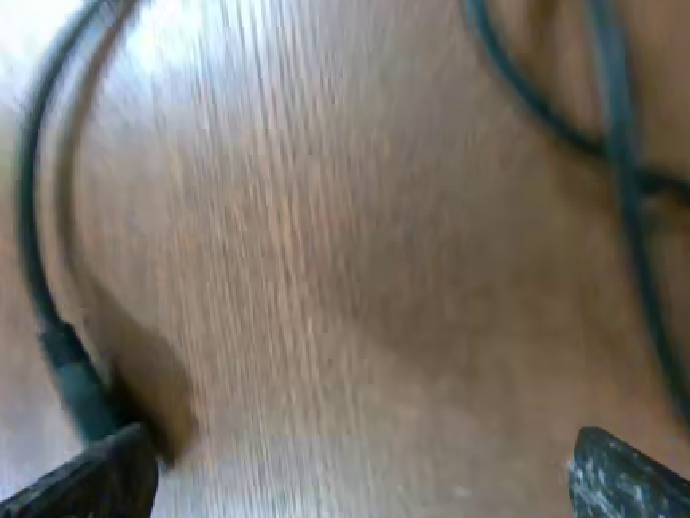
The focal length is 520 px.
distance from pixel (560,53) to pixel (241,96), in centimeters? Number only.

8.5

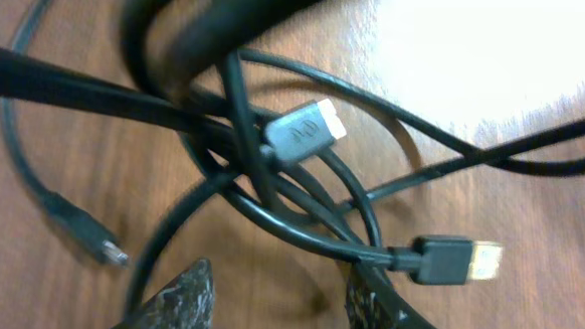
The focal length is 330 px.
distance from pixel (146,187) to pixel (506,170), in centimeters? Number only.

18.4

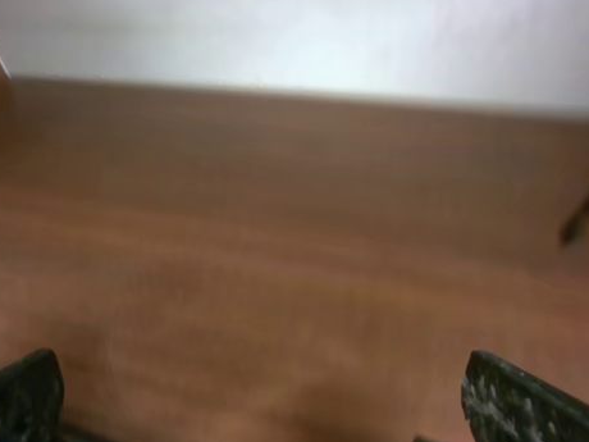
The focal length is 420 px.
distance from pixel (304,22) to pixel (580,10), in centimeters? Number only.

45.7

